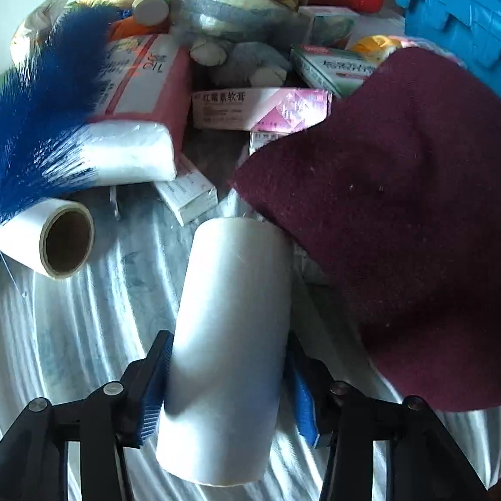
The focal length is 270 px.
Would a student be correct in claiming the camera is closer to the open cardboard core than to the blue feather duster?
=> No
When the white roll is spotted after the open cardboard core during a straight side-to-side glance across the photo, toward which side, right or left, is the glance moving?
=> Right
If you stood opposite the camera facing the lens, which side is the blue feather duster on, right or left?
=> Right
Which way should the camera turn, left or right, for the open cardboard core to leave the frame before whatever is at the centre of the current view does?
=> Right
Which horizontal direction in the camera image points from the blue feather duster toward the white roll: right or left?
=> Right
